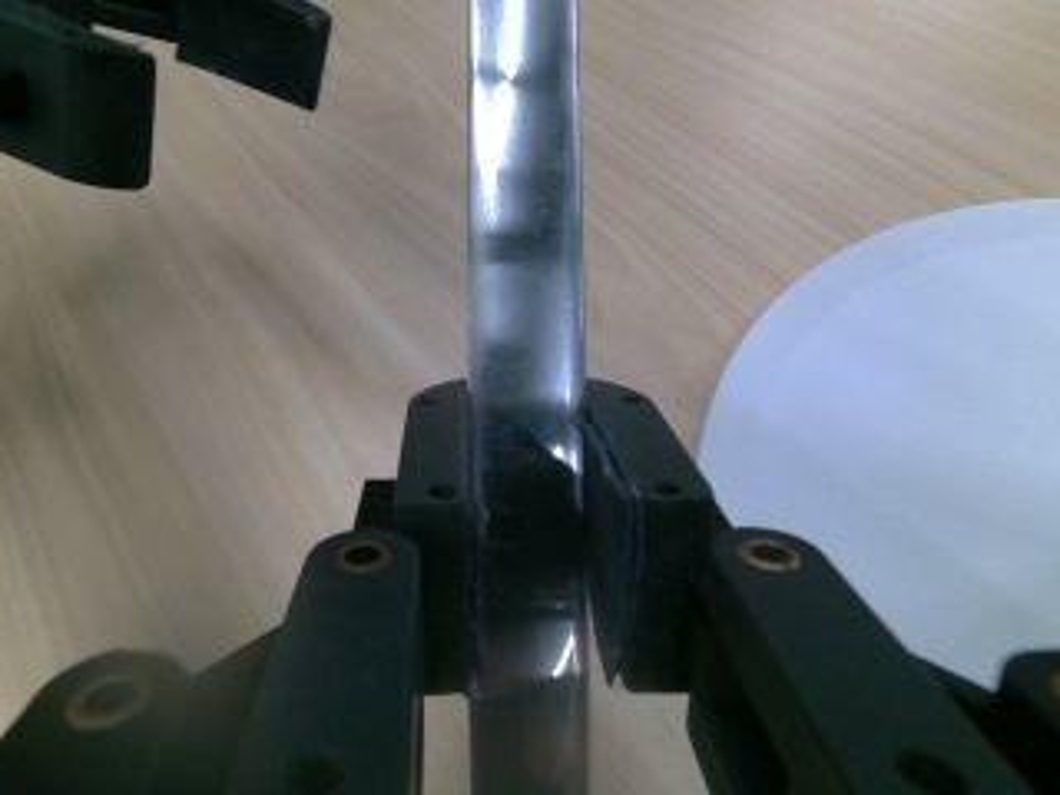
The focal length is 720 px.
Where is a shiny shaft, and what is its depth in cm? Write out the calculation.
Position in the image: (525, 110)
Opposite edges: (472, 397), (581, 397)
Size in the image = 581 - 472 = 109 px
Actual size ≈ 1.3 cm
Distance from the camera = focal length · actual size / size in the image = 720 · 1.3 / 109 = 8.6 cm
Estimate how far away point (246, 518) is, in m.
0.205
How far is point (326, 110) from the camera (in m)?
0.309
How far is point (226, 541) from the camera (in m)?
0.202
